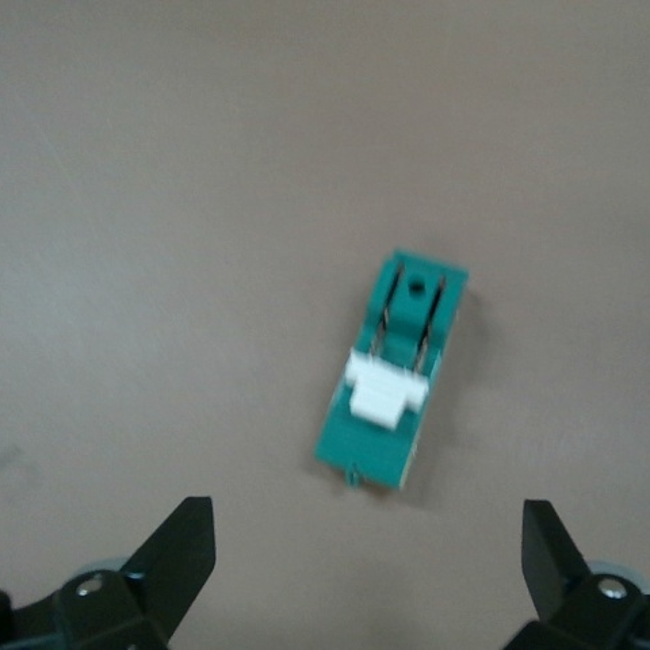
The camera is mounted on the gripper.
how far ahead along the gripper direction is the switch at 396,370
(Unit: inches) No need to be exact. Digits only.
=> 3
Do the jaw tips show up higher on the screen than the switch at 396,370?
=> No
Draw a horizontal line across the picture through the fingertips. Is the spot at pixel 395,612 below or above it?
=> Below
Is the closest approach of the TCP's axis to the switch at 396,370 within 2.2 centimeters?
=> No
